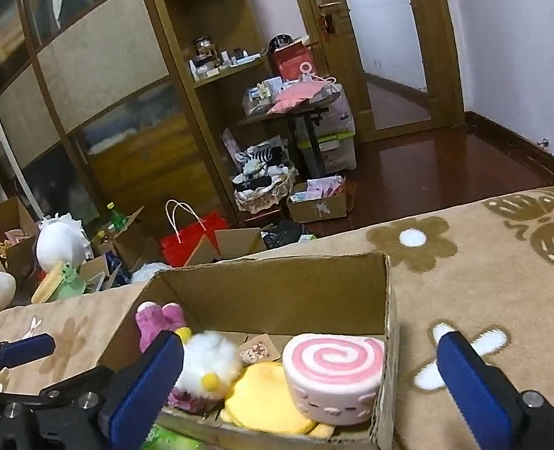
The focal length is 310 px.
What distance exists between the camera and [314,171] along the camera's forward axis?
4.896ft

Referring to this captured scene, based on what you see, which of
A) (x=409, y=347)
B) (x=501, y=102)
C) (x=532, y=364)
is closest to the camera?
(x=532, y=364)

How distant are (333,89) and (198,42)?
26.62 inches

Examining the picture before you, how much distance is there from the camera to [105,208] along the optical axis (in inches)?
58.98

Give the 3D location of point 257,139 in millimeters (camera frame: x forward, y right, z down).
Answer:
(1523, -105, -428)

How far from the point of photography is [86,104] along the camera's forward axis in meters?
1.18

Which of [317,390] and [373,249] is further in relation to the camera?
[373,249]

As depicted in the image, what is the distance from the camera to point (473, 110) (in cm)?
167.7

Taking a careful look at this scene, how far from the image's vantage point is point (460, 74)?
161.5 centimetres

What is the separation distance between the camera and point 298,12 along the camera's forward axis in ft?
4.81

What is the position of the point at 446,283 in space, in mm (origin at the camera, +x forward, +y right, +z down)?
(299, 184, 63)

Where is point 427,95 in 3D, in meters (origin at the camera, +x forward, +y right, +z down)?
(1.713, 0.941, -0.857)

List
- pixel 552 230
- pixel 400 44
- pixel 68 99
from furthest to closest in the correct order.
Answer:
pixel 400 44
pixel 68 99
pixel 552 230

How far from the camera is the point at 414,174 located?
144.4cm

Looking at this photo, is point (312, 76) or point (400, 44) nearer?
point (312, 76)

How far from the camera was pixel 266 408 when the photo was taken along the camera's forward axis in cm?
21.8

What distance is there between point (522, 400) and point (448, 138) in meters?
2.00

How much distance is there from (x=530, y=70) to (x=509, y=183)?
602 mm

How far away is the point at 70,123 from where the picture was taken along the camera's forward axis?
1.22 metres

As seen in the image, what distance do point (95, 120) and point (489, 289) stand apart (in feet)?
5.24

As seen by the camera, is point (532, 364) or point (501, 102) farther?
point (501, 102)

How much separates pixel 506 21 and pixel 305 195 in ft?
4.57

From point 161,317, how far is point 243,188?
1.06m
